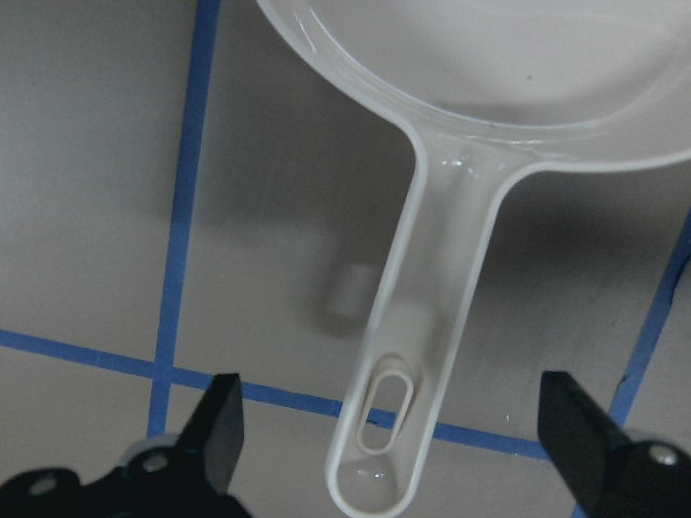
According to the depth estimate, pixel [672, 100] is 213 millimeters from the camera.
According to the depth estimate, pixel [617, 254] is 242 millimeters from the camera.
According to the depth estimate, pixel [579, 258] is 243 millimeters from the camera.
